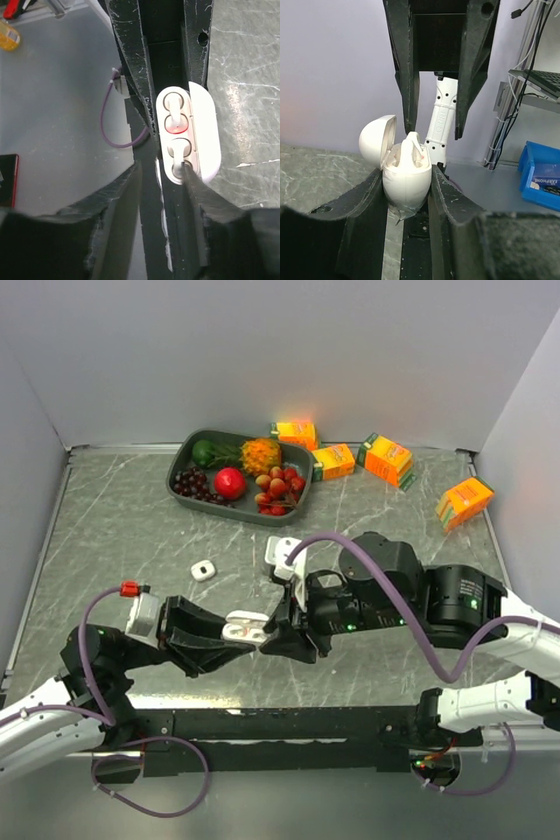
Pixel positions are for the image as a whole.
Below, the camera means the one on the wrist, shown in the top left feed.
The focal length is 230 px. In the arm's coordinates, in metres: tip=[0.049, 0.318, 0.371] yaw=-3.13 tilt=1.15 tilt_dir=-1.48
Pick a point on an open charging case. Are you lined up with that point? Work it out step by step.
Open charging case: pixel (206, 135)
Spot straight below the gripper: (163, 171)
Gap right in the image ≈ 0.030 m
Gap up in the image ≈ 0.020 m
Image right, in the arm's axes = (cos(yaw), sin(yaw)) = (cos(-3.13), sin(-3.13)) = (-1.000, -0.012)
Image up, in the arm's axes = (-sin(yaw), cos(yaw)) = (0.012, -1.000)
Move = gap right × image right + gap up × image up = 0.030 × (-1.000, -0.012) + 0.020 × (0.012, -1.000) = (-0.030, -0.020) m
New position = tip + move = (0.049, 0.318) + (-0.030, -0.020) = (0.019, 0.298) m
Distance to move = √((-0.030)² + (-0.020)²) = 0.036 m
Lined up (within 0.02 m)? 0.036 ≥ 0.02, so no
